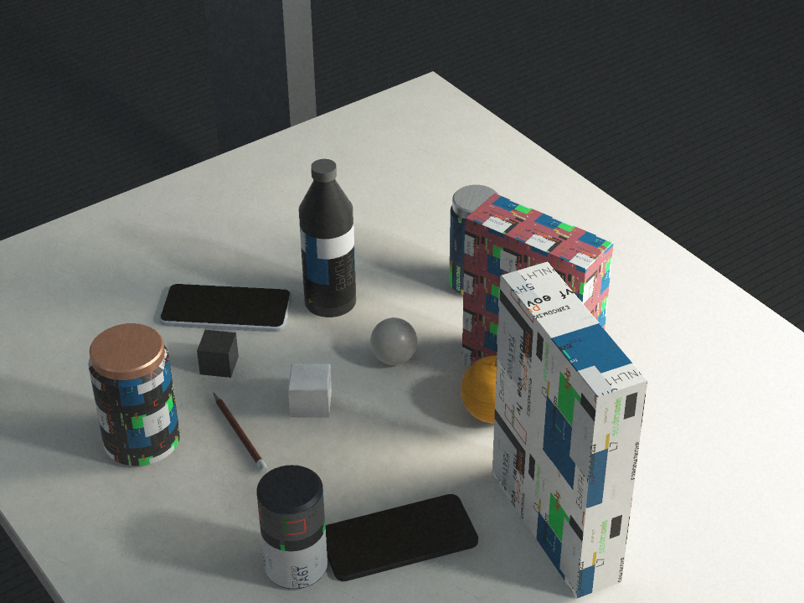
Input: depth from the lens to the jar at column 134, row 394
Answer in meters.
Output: Approx. 1.63 m
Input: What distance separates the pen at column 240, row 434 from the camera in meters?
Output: Approx. 1.73 m
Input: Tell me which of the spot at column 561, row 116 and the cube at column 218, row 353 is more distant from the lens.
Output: The spot at column 561, row 116
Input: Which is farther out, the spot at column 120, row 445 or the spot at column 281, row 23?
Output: The spot at column 281, row 23
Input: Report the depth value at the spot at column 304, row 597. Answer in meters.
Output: Approx. 1.56 m
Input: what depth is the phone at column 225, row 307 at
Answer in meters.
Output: Approx. 1.90 m
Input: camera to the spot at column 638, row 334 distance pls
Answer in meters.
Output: Approx. 1.87 m
